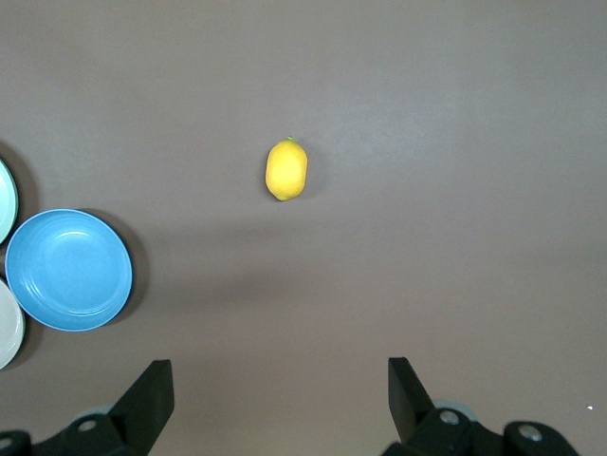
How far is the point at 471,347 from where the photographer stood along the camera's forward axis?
0.613 meters

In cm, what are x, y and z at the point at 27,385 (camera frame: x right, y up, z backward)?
(-48.0, -26.8, -62.6)

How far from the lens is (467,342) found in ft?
2.008

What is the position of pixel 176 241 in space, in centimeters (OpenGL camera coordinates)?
(-20.7, -2.0, -58.8)

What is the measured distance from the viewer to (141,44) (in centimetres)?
54.2

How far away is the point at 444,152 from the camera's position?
565 mm

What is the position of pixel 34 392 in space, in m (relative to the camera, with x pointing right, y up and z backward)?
(-0.468, -0.282, -0.628)

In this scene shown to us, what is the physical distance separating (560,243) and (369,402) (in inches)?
16.10

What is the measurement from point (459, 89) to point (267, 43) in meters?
0.296

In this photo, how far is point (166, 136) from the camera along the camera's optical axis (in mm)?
563

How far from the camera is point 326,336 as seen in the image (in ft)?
2.007

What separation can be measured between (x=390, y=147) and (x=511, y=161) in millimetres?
191

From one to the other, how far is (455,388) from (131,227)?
604 mm

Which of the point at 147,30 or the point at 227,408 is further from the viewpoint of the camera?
the point at 227,408

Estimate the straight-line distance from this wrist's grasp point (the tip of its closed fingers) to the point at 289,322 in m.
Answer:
0.455

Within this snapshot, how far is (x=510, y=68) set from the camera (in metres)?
0.545

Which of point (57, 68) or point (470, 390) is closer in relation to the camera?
point (57, 68)

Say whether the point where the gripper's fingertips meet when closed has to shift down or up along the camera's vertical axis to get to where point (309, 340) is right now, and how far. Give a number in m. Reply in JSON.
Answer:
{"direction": "down", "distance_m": 0.125}

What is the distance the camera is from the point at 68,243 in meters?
0.577

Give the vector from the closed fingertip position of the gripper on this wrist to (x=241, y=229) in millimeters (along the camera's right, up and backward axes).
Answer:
(-92, 60, -421)

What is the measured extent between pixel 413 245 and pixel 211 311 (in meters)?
0.346

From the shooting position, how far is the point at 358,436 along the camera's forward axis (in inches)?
25.21

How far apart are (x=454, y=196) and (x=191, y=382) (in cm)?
53.5

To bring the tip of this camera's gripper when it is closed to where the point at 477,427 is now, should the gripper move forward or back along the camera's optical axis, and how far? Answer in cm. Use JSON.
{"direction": "back", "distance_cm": 6.2}

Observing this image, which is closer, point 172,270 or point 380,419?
point 172,270
